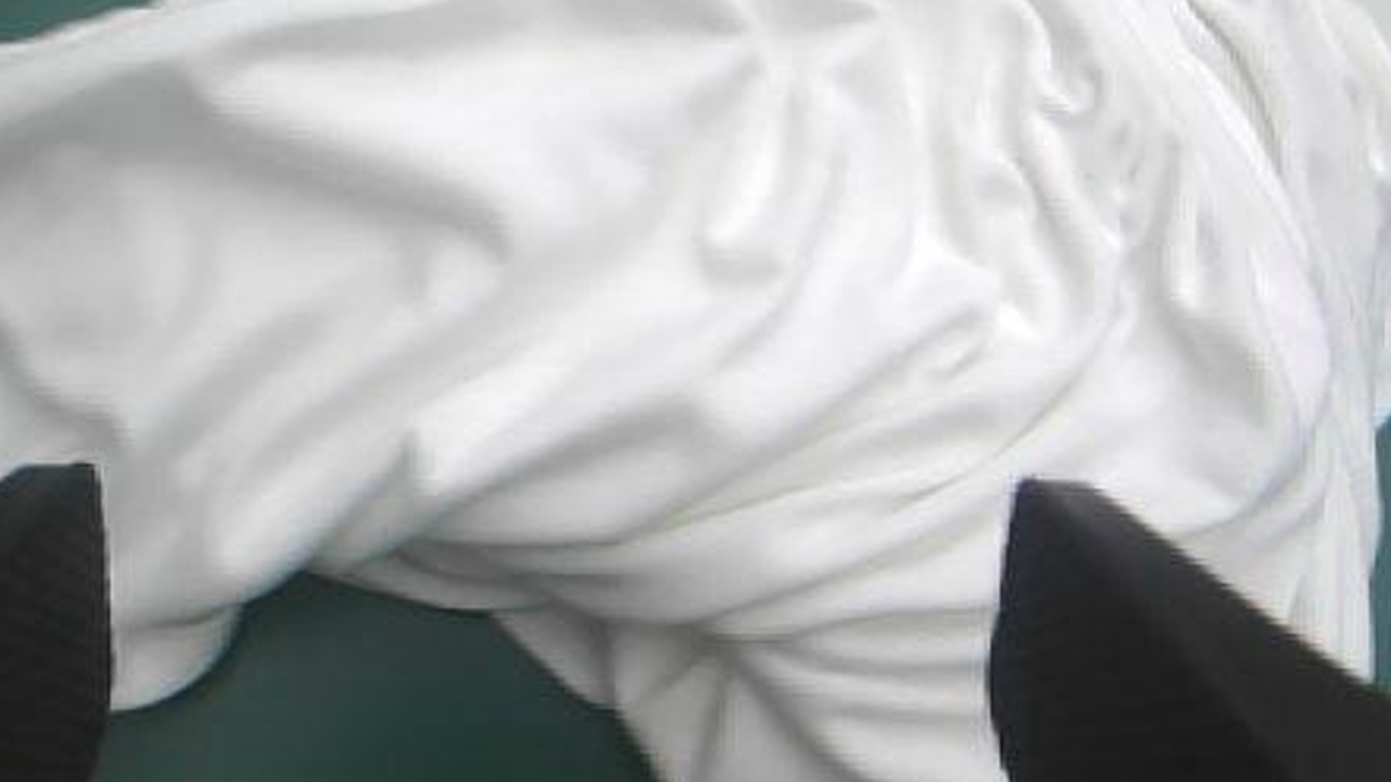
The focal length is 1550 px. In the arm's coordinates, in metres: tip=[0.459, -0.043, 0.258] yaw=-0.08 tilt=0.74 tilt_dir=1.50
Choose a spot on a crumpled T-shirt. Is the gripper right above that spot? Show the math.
Crumpled T-shirt: pixel (730, 187)
Going straight down, the gripper lands at: (546, 695)
Error right in the image ≈ 0.026 m
Error up in the image ≈ 0.071 m
Image right, in the arm's axes = (cos(yaw), sin(yaw)) = (cos(-0.08), sin(-0.08)) = (0.997, -0.080)
Image up, in the arm's axes = (-sin(yaw), cos(yaw)) = (0.080, 0.997)
Move = error right × image right + error up × image up = 0.026 × (0.997, -0.080) + 0.071 × (0.080, 0.997) = (0.032, 0.069) m
New position = tip + move = (0.459, -0.043) + (0.032, 0.069) = (0.491, 0.026) m
Distance to move = √(0.032² + 0.069²) = 0.076 m
Lined up (within 0.02 m)? 0.076 ≥ 0.02, so no
